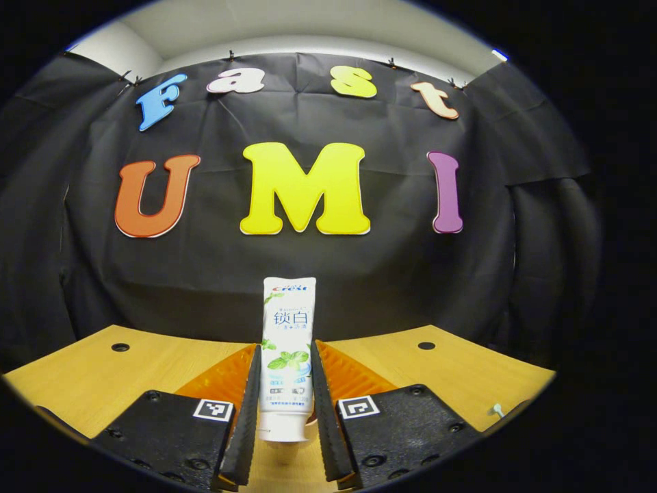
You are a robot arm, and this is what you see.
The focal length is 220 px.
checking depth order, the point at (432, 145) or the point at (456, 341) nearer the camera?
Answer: Checking the point at (432, 145) against the point at (456, 341), the one with less depth is the point at (456, 341).
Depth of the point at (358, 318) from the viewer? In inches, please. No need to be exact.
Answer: Seen from the camera, the point at (358, 318) lies at a depth of 22 inches.
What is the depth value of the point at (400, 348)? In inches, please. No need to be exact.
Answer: Relative to the camera, the point at (400, 348) sits at a depth of 20 inches.
